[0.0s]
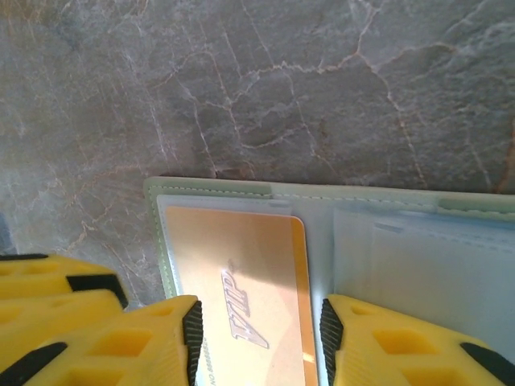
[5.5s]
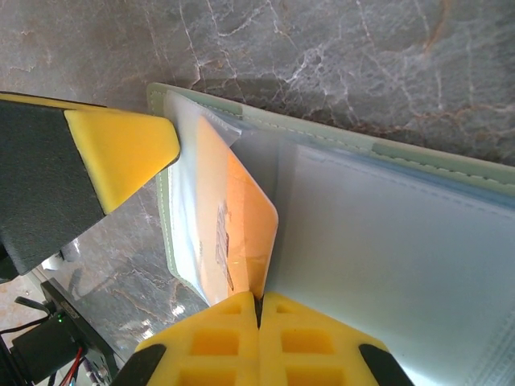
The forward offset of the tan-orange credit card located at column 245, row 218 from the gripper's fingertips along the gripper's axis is 2 centimeters.
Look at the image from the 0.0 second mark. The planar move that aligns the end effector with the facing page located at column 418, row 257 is 4 centimeters right and 3 centimeters up.
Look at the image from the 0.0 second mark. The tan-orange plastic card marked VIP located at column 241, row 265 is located 2 centimeters from the end effector's fingertips.
